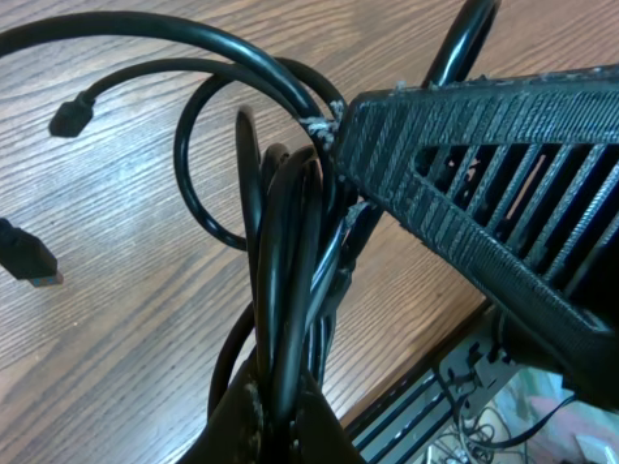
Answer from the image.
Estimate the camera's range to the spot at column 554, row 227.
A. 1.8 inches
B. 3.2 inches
B

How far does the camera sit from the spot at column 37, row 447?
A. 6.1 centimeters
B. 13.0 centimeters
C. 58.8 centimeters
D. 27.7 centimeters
D

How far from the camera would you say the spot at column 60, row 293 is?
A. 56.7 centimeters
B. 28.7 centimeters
B

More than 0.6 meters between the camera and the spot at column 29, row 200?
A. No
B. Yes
A

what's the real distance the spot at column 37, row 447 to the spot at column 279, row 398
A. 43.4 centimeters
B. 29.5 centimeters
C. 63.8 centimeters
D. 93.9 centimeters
B

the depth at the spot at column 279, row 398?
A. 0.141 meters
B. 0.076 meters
B

